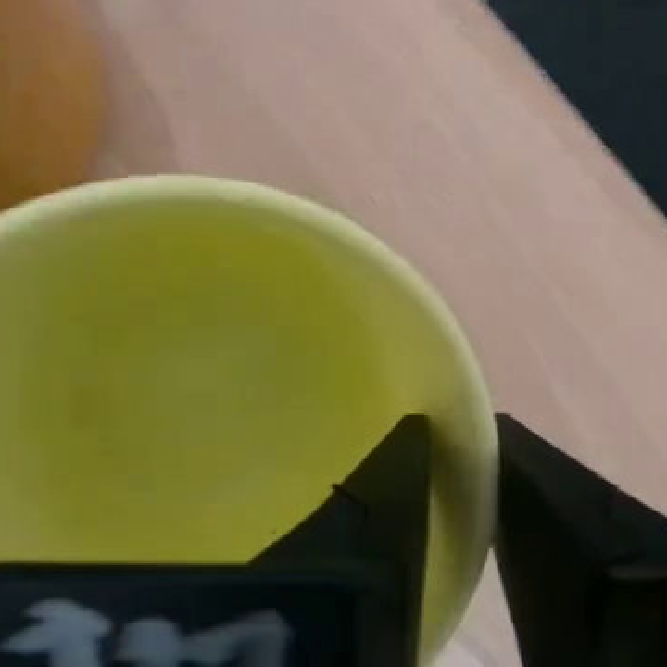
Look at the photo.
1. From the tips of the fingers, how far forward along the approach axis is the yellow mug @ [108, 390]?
1.9 cm
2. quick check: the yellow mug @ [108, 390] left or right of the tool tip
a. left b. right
a
